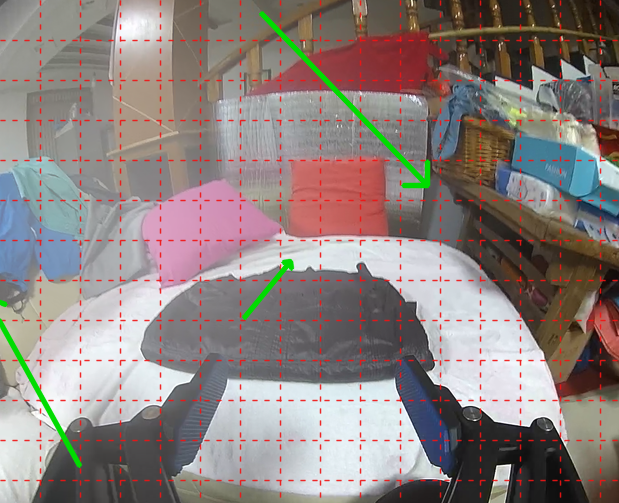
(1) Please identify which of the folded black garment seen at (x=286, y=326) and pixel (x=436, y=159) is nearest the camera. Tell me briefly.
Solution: The folded black garment seen at (x=286, y=326) is closer.
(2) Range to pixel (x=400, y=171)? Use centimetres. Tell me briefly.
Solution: I'd estimate 113.1 centimeters.
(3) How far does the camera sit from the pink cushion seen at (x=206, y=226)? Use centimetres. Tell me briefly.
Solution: Maybe 75.3 centimeters.
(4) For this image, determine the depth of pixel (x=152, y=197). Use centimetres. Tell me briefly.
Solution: Somewhere near 111.4 centimeters.
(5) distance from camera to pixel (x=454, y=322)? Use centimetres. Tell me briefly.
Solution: Maybe 53.2 centimeters.
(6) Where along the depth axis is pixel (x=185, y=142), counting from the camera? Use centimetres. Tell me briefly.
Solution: Close to 104.4 centimeters.
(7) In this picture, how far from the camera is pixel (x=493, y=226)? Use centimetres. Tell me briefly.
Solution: 99.0 centimeters.
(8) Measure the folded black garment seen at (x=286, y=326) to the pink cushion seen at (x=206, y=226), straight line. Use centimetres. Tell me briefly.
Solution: Around 45.3 centimeters, point to point.
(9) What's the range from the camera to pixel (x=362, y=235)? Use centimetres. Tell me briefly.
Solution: That's 102.0 centimeters.
